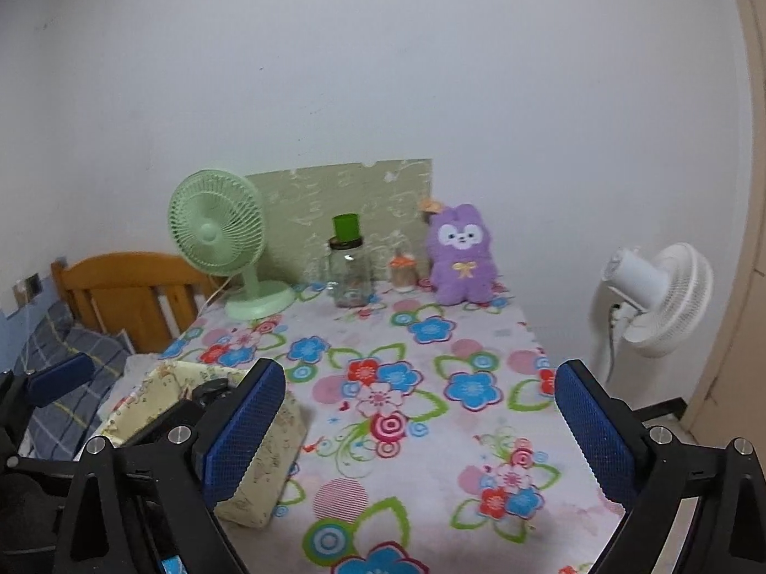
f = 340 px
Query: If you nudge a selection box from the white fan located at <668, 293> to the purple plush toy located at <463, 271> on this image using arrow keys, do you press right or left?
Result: left
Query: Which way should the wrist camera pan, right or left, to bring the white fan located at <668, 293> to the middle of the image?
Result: right
